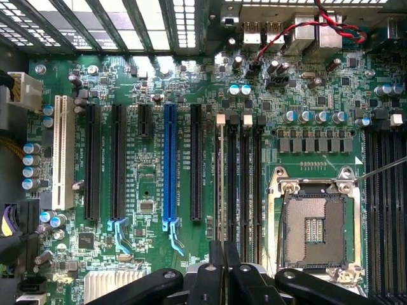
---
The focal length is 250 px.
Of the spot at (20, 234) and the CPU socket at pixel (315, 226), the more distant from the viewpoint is the CPU socket at pixel (315, 226).
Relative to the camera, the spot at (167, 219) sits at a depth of 0.19 m.
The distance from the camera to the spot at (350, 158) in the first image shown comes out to 0.21 m.
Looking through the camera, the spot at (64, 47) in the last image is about 0.19 m away.
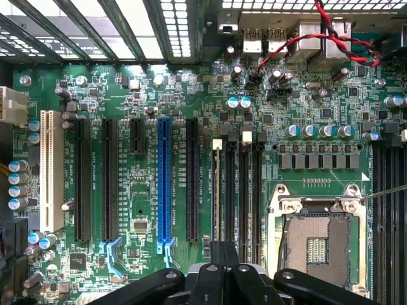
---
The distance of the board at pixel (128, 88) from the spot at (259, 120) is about 0.10 m.
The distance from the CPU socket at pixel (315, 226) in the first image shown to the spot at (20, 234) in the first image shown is 0.21 m.
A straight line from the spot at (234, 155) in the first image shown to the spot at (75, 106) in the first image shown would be 0.13 m long.
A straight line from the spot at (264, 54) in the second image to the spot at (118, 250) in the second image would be 0.18 m long.
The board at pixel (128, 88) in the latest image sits 0.19 m from the camera.
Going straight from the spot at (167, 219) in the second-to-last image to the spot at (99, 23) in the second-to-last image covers 0.14 m.
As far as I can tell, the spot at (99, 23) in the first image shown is 0.16 m from the camera.
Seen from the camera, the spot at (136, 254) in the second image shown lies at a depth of 0.19 m.
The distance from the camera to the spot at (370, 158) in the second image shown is 0.19 m.
